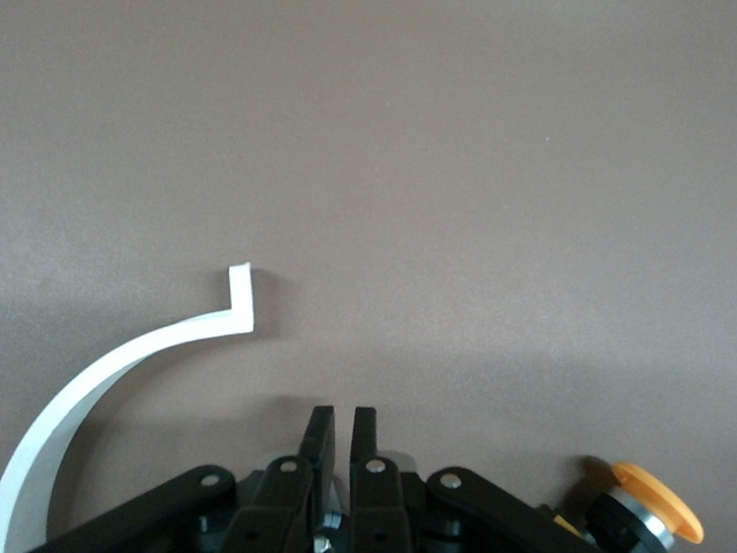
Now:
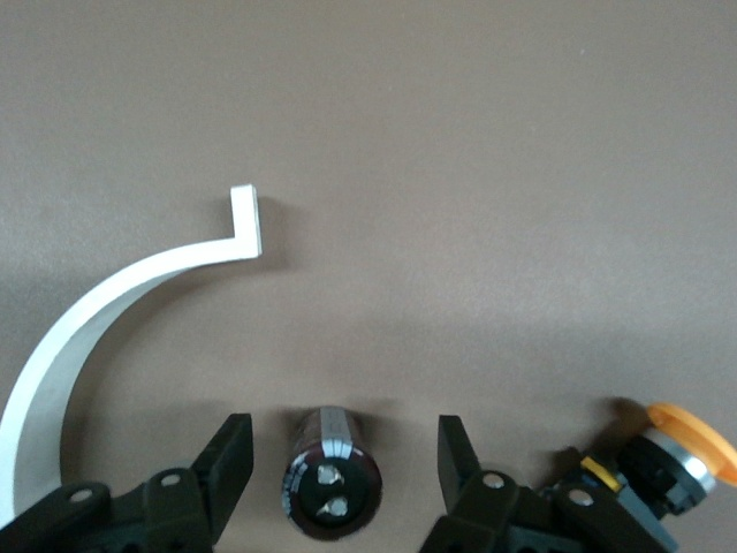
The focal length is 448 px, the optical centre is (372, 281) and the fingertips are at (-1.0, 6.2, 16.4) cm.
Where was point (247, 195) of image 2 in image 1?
[244, 274]
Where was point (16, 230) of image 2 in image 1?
[15, 300]
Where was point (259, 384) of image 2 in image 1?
[249, 448]
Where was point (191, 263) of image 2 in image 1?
[187, 338]
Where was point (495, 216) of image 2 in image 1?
[471, 286]
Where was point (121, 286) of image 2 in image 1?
[117, 362]
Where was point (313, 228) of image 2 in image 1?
[303, 299]
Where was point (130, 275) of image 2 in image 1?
[126, 351]
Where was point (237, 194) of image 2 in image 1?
[235, 272]
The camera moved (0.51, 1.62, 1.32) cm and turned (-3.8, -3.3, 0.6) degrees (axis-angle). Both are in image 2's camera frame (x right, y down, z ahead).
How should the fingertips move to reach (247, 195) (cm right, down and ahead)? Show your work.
Same point in image 1: (244, 274)
Lens distortion: small
Without the rotation = (244, 274) rotated by (3.8, 3.3, -0.6) degrees = (271, 246)
Disparity in y = 246 - 195 = 51 px
Pixels from centre = 246 - 281 = -35 px
Depth = (focal length * move down - pixels from centre * move ahead) / disparity = (448 * 1.62 - (-35) * 1.32) / 51 = (725.76 - (-46.2)) / 51 = 771.96 / 51 = 15.1 cm
Right of the camera = (x - centre x) * depth / focal length = (247 - 372) * 15.1 / 448 = -4.2 cm
Down from the camera = (y - centre y) * depth / focal length = (195 - 281) * 15.1 / 448 = -2.9 cm
Offset = (right, down, depth) - fingertips = (-4.2, -2.9, 15.1) - (-1.0, 6.2, 16.4) = (-3.2, -9.1, -1.3) cm
Between the fingers? no
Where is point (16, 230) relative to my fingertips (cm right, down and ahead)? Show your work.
Same point in image 1: (15, 300)
Lens distortion: small
Without the rotation = (15, 300) rotated by (3.8, 3.3, -0.6) degrees = (56, 274)
Disparity in y = 274 - 230 = 44 px
Pixels from centre = 274 - 281 = -7 px
Depth = (focal length * move down - pixels from centre * move ahead) / disparity = (448 * 1.62 - (-7) * 1.32) / 44 = (725.76 - (-9.24)) / 44 = 735 / 44 = 16.7 cm
Right of the camera = (x - centre x) * depth / focal length = (16 - 372) * 16.7 / 448 = -13.3 cm
Down from the camera = (y - centre y) * depth / focal length = (230 - 281) * 16.7 / 448 = -1.9 cm
Offset = (right, down, depth) - fingertips = (-13.3, -1.9, 16.7) - (-1.0, 6.2, 16.4) = (-12.3, -8.1, 0.3) cm
Between the fingers? no
